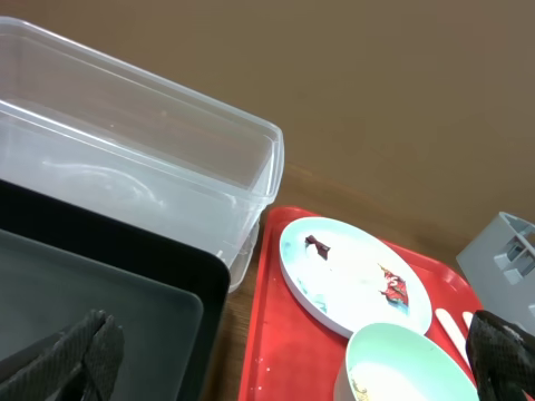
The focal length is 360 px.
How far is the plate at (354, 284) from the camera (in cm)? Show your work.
Physical span: about 17.9 cm
Edge pixels: (282, 236), (425, 331)
Span in pixels = sqrt((425 - 282)^2 + (331 - 236)^2) = 172 px
Depth = focal length * physical span / span in pixels = 360 * 17.9 / 172 = 37.5 cm
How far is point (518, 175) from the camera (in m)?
0.645
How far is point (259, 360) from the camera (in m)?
0.281
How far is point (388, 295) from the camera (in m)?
0.402
